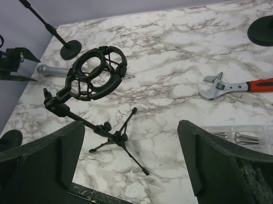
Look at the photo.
[INFO] farther one between the red-handled adjustable wrench at pixel (238, 87) and pixel (84, 139): pixel (84, 139)
[INFO] viewer distance to pixel (120, 192): 44.6 centimetres
[INFO] distance from camera to pixel (14, 160): 6.6 centimetres
[INFO] greater camera distance (pixel (54, 58), pixel (183, 198)): pixel (54, 58)
[INFO] pixel (112, 150) distance to camera: 50.4 centimetres
[INFO] the red-handled adjustable wrench at pixel (238, 87) / pixel (102, 153) distance: 43.7 centimetres
[INFO] pixel (183, 198) distance from pixel (112, 150): 23.0 centimetres
